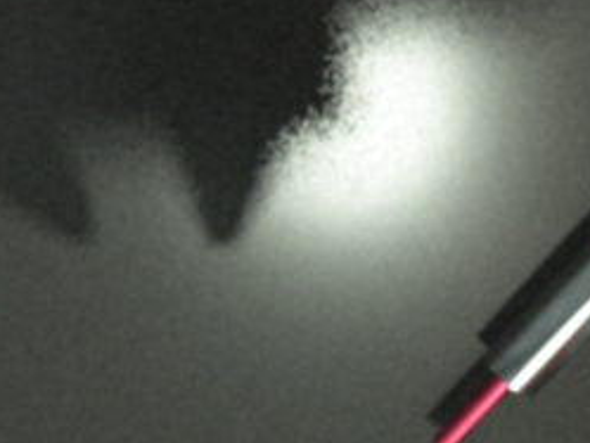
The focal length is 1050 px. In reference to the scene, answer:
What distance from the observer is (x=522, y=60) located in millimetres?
165

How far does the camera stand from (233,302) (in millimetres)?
179

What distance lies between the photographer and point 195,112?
165 mm

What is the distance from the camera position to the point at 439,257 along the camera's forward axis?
6.99 inches

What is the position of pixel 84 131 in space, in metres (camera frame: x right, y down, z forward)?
(-0.034, -0.014, 0.165)

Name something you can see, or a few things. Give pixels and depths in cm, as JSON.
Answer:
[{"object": "plug", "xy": [567, 311], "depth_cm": 17.2}]

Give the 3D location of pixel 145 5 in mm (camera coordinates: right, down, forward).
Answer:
(-23, -33, 158)

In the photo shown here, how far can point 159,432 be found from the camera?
189 millimetres

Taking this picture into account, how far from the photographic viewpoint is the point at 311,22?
16.0cm

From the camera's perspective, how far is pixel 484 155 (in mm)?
171

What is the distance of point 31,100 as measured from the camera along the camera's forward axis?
0.534 feet
